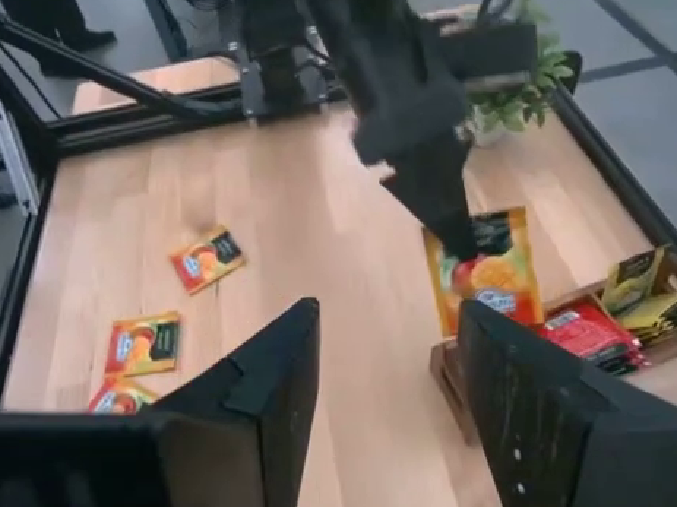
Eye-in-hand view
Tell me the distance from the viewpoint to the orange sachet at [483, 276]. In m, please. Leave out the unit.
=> 0.306
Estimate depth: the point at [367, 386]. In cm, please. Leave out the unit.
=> 45.7
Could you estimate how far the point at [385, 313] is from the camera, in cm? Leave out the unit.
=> 50.1
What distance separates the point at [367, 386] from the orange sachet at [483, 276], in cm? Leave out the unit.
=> 19.9
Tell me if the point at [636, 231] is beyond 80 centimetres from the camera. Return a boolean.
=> false
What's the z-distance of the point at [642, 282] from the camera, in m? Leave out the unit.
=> 0.438
